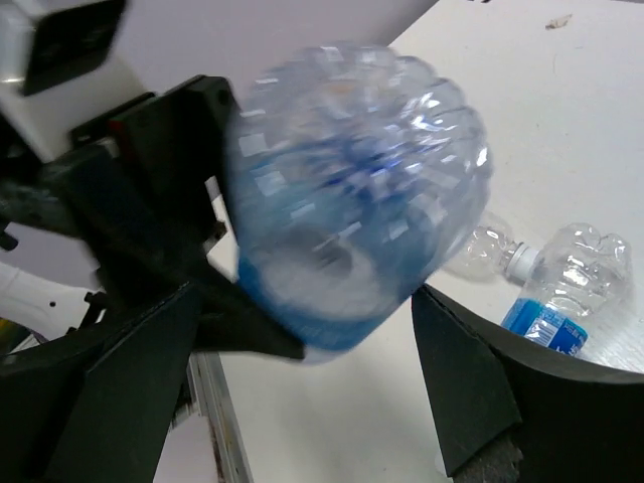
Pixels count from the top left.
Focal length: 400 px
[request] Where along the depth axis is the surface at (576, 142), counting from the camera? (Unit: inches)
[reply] about 16.7 in
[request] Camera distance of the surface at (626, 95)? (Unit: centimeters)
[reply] about 42.1 cm
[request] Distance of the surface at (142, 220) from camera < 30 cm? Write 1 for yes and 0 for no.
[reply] 1
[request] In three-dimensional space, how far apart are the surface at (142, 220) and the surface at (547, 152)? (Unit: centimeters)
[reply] about 43.8 cm
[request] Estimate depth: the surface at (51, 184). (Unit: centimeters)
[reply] about 14.0 cm
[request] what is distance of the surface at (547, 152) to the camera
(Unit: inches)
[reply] about 17.2 in
